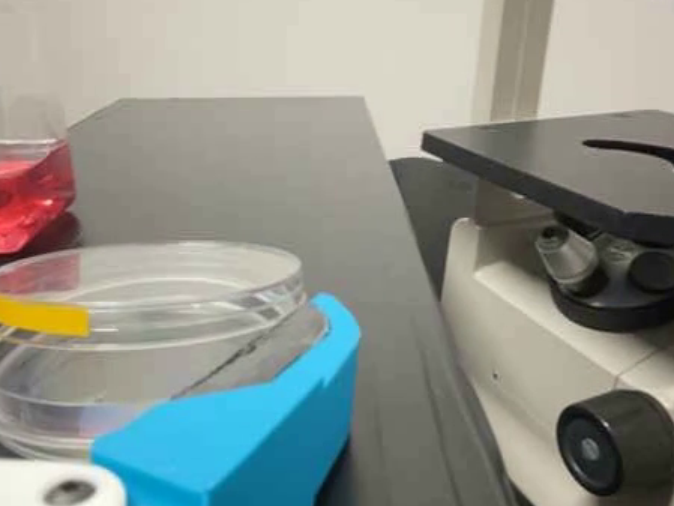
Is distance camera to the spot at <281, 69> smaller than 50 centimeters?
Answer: No
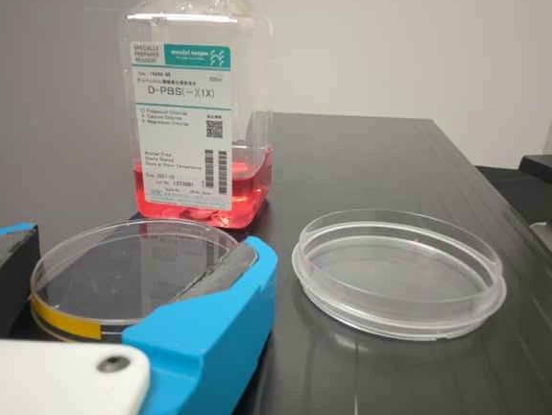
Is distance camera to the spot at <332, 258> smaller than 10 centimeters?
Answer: No
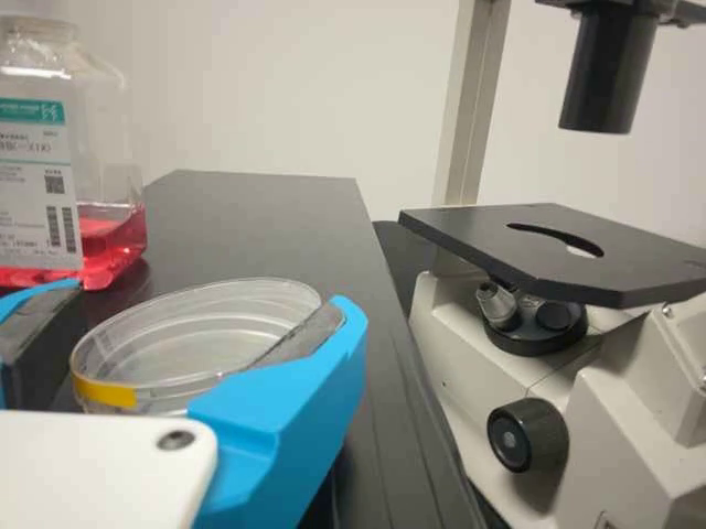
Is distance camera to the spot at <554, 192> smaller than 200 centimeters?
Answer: Yes
